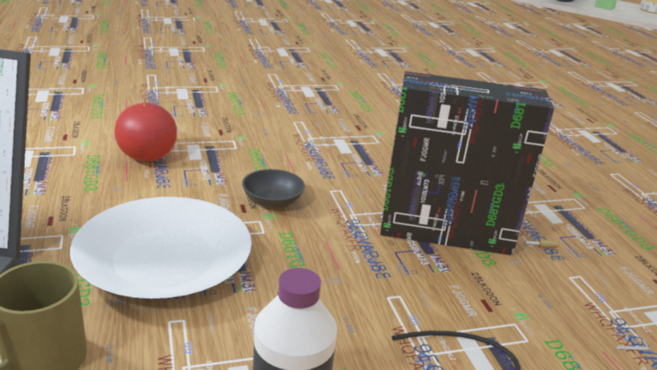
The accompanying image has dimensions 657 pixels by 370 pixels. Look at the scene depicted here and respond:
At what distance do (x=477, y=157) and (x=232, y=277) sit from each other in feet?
0.97

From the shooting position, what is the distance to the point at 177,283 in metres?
0.65

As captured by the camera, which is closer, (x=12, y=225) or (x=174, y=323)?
(x=174, y=323)

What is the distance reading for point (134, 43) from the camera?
1306 millimetres

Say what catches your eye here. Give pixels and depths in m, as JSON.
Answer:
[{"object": "bowl", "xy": [273, 187], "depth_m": 0.836}, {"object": "plug", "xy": [543, 244], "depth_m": 0.773}, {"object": "plate", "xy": [160, 247], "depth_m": 0.702}, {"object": "hex key", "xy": [634, 348], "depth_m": 0.631}]

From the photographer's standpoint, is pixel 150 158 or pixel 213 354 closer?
pixel 213 354

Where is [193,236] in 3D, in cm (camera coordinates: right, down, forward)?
(-15.3, 5.9, 72.6)

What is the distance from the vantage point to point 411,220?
0.75 m

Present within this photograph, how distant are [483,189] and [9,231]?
0.50 metres

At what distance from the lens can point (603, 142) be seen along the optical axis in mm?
1079

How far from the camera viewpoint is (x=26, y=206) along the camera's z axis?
2.478ft

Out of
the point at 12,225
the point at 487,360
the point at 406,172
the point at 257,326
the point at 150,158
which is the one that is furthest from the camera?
the point at 150,158

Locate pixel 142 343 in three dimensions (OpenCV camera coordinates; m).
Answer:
(-0.169, 0.143, 0.581)

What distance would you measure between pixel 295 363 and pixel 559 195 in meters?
0.58

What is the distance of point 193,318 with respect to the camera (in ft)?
2.02

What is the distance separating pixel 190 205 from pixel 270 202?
0.313 feet

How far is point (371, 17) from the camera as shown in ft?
5.42

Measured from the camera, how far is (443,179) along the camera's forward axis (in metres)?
0.72
